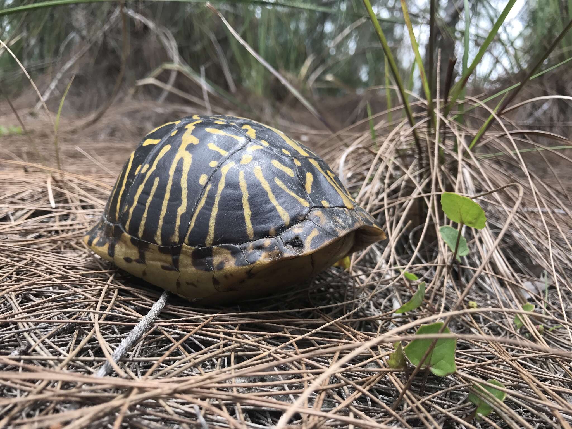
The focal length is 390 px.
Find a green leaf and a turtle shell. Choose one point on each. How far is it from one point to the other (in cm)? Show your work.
Green leaf: pixel (438, 353), depth ≈ 13.6 cm
Turtle shell: pixel (226, 211), depth ≈ 17.9 cm
Difference across the image ≈ 9.5 cm
Depth difference = 17.9 − 13.6 = 4.3 cm
Straight-line distance = √(difference across the image² + depth difference²) = √(9.5² + 4.3²) = 10.4 cm
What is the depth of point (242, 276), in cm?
17.3
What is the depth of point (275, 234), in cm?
17.4
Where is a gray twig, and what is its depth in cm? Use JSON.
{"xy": [135, 334], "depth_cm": 15.7}
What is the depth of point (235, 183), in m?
0.182
